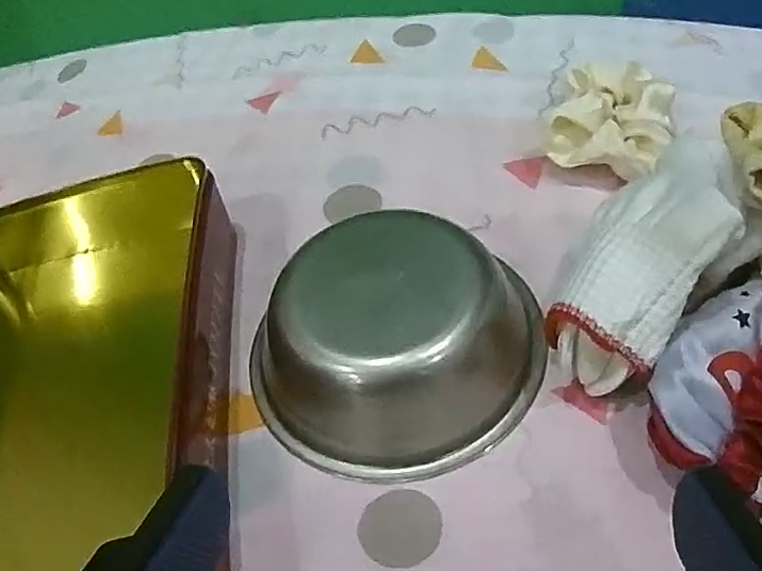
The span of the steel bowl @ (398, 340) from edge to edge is 11 cm.
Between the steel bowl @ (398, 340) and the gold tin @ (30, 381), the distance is 20 cm.
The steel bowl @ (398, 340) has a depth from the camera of 24 cm.
